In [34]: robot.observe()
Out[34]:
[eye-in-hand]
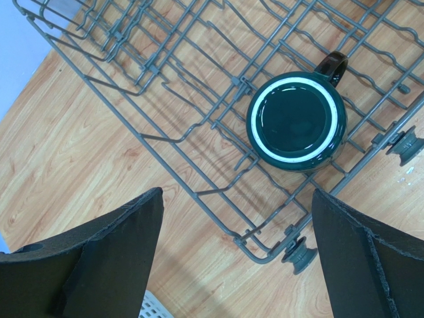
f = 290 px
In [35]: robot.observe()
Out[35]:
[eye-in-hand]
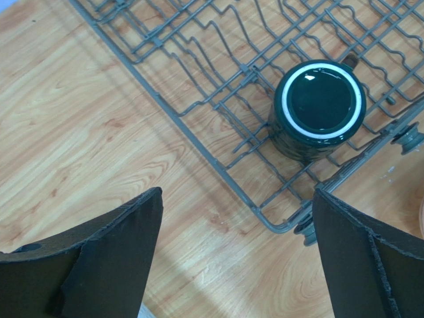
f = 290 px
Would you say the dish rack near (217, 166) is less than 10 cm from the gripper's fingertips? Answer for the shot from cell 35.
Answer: no
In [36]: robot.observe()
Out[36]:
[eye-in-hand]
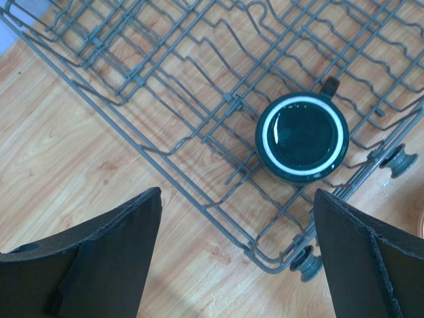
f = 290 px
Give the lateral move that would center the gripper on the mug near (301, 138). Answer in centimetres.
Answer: Should be 5.5 cm right.
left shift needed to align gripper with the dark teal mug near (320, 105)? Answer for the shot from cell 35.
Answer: no
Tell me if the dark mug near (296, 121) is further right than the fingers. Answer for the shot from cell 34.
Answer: yes
